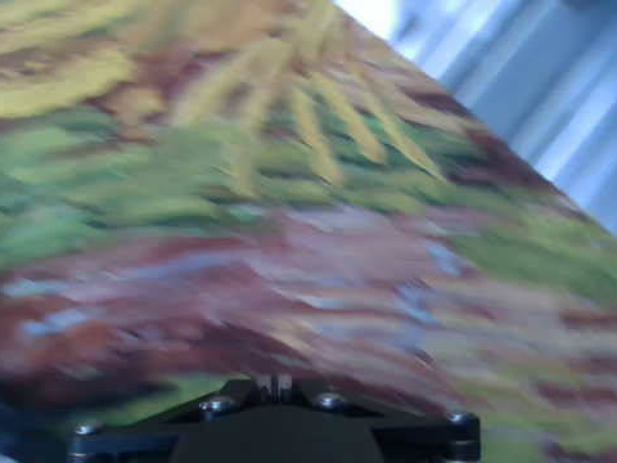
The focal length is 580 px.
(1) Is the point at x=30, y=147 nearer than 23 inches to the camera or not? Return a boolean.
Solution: True
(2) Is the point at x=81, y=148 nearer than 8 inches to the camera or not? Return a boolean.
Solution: False
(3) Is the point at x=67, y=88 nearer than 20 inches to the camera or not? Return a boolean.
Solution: True
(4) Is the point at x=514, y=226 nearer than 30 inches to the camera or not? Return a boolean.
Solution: True
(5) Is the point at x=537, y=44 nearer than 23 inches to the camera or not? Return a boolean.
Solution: True
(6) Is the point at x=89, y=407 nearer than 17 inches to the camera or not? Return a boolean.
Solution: True
